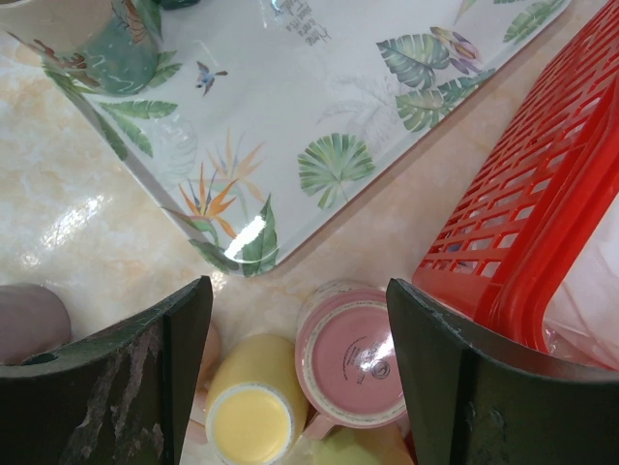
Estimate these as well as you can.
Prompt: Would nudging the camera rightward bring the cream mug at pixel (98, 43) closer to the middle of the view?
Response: No.

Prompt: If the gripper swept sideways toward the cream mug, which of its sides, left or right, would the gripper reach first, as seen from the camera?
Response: Right.

